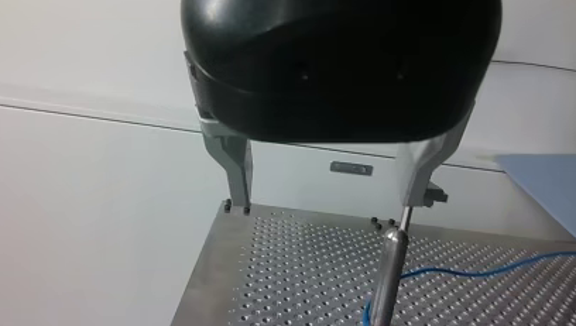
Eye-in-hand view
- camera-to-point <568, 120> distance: 125.5 cm
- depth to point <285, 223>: 63.9 cm
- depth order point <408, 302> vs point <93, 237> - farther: point <93, 237>
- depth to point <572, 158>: 125.5 cm
